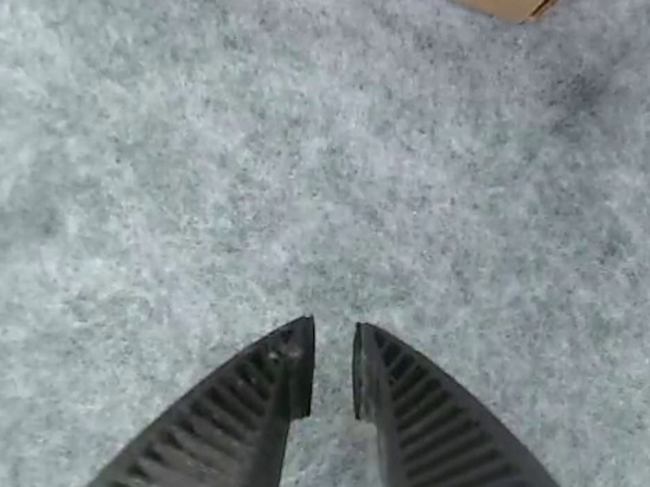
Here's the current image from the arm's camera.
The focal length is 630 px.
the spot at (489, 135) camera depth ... 214 mm.
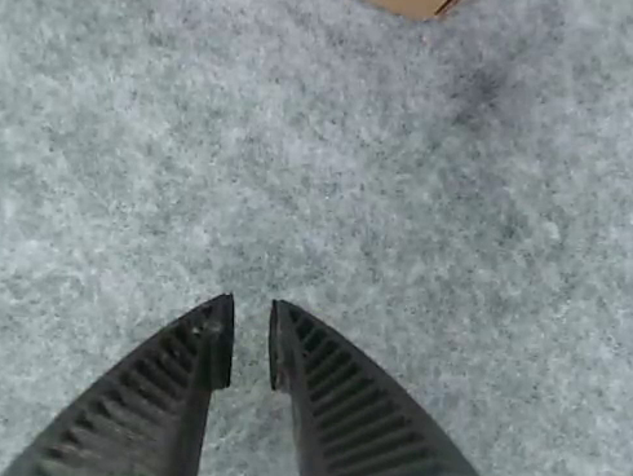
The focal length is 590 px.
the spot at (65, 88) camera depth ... 190 mm.
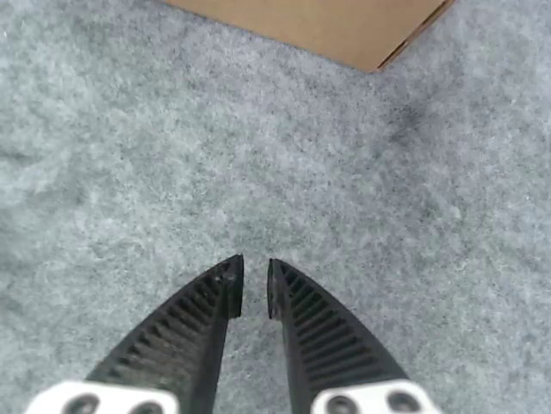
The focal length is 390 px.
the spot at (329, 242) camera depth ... 211 mm.
